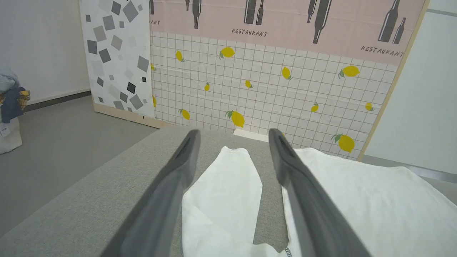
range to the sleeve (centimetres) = 30.0
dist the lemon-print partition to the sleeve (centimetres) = 74.3
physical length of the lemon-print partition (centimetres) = 126.9
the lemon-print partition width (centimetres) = 46.9
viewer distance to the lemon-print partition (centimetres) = 93.7
